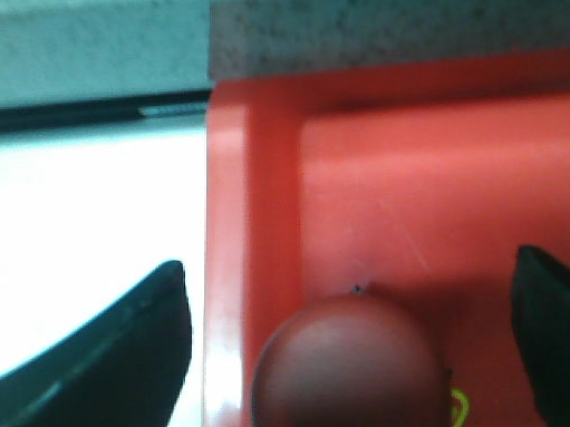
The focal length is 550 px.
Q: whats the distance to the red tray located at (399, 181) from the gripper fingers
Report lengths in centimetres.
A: 7.2 centimetres
